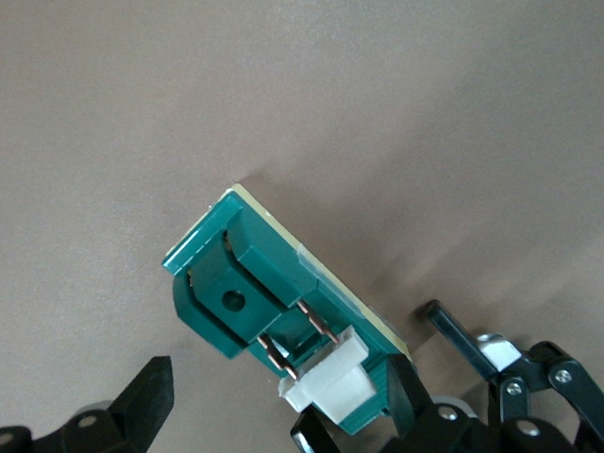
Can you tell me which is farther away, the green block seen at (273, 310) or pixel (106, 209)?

Pixel (106, 209) is the more distant one.

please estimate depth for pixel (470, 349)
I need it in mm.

Pixel (470, 349) sits about 167 millimeters away.

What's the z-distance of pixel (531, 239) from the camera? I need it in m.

Its depth is about 0.174 meters.

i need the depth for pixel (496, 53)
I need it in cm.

Its depth is about 15.3 centimeters.

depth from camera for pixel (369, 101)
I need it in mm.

Its depth is about 158 millimeters.

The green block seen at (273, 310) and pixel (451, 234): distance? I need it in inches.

That's roughly 3.7 inches.

